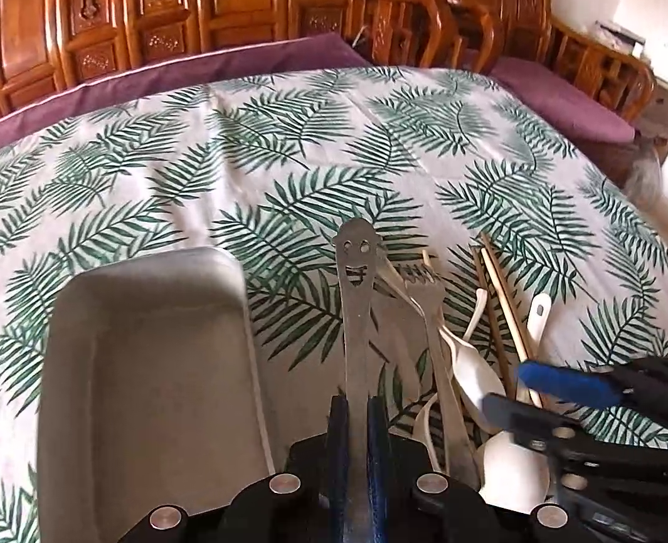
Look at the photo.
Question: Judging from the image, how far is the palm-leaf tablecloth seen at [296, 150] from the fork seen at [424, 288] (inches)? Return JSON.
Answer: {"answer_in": 8.1}

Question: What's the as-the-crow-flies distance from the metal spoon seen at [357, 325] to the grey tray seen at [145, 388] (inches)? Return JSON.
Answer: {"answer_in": 5.9}

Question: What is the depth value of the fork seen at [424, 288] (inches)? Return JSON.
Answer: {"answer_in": 10.7}

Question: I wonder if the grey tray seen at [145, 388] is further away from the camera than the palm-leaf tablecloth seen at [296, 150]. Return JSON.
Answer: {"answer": false}

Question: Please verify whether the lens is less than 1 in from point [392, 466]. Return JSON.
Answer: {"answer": false}

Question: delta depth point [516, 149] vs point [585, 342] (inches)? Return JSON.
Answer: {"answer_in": 7.3}

